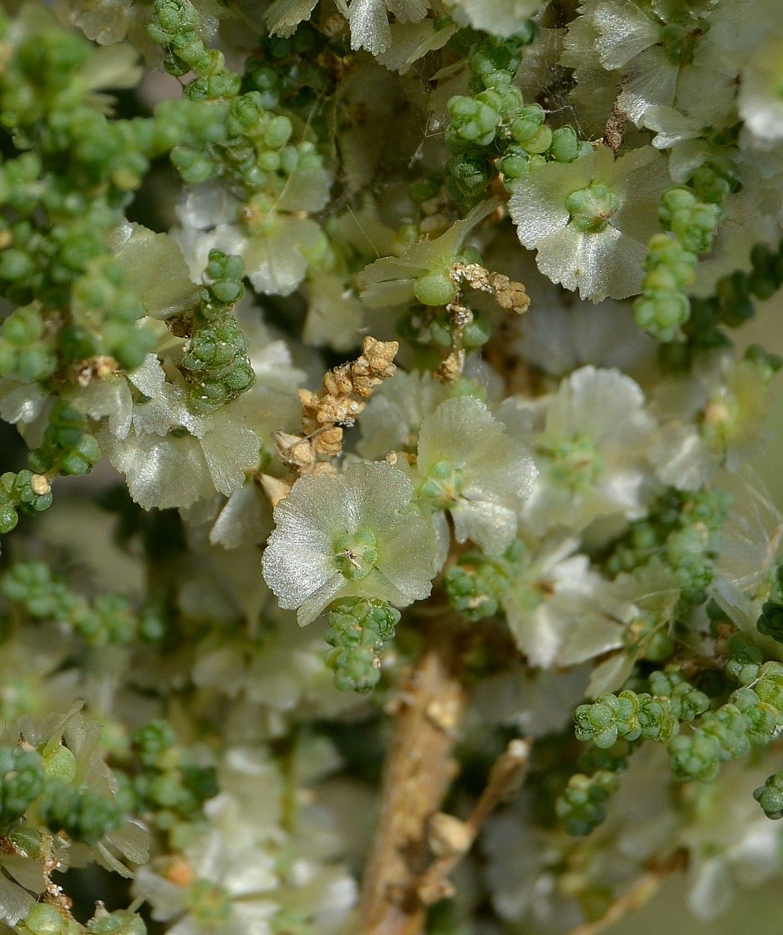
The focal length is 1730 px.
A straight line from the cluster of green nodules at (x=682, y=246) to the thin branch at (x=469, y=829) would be 3.7 centimetres long.
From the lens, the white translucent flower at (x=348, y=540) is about 8.1 centimetres away.
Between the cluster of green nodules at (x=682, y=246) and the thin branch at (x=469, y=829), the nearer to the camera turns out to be the cluster of green nodules.
